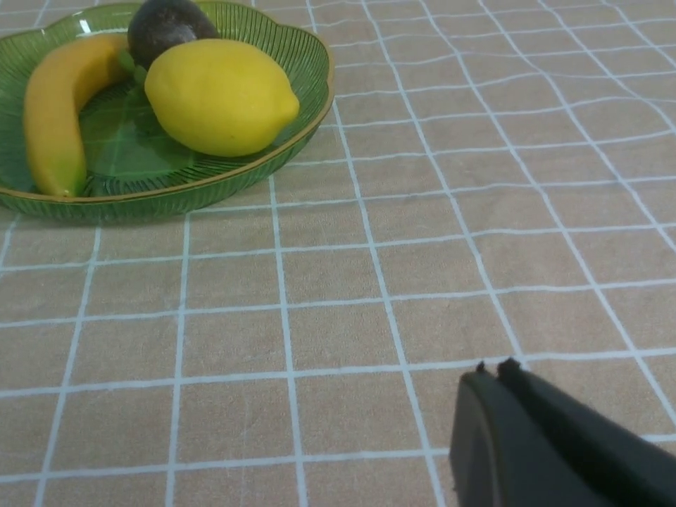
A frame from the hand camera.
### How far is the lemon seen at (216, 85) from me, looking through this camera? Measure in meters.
0.349 m.

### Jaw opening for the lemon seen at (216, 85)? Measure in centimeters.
7.9 cm wide.

